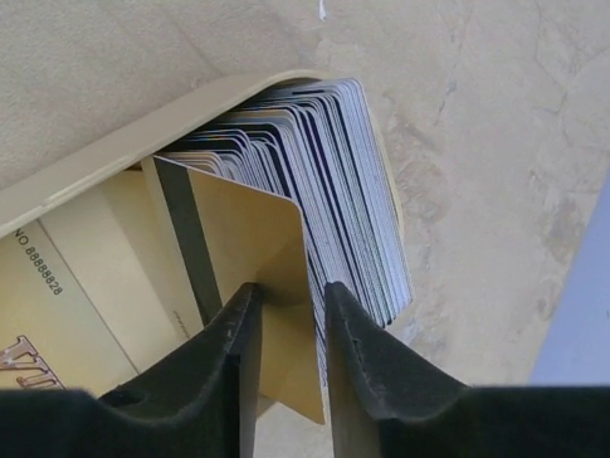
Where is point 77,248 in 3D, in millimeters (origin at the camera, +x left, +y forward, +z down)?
(74, 176, 6)

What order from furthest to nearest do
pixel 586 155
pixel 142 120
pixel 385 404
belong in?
pixel 586 155 → pixel 142 120 → pixel 385 404

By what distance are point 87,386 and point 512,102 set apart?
26.3 centimetres

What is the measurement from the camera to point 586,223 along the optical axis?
40.3 centimetres

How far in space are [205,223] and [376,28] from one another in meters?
0.143

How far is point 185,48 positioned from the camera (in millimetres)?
186

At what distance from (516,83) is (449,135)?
6.3 cm

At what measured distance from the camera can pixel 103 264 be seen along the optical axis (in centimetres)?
18.3

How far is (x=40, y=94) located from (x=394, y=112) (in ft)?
0.502

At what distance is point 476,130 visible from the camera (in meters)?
0.297

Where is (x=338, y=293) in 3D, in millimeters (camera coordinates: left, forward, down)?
(-8, 129, 15)

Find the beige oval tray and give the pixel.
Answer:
[6, 227]

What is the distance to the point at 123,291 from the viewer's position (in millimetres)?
189

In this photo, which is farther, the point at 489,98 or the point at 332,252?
the point at 489,98

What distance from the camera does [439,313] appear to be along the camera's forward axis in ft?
1.018

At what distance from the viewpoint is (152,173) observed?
5.64 inches

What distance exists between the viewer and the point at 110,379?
0.193 m

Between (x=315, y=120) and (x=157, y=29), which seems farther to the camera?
(x=157, y=29)
